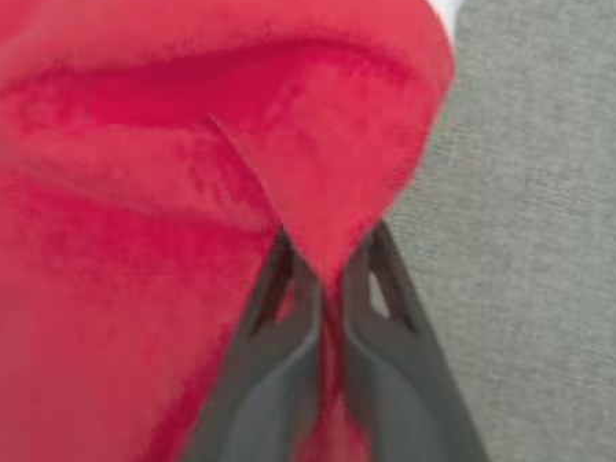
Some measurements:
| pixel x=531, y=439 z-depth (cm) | 20.2 |
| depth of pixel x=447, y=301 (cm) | 20.2 |
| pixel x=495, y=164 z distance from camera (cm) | 20.8 |
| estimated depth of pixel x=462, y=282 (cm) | 20.3 |
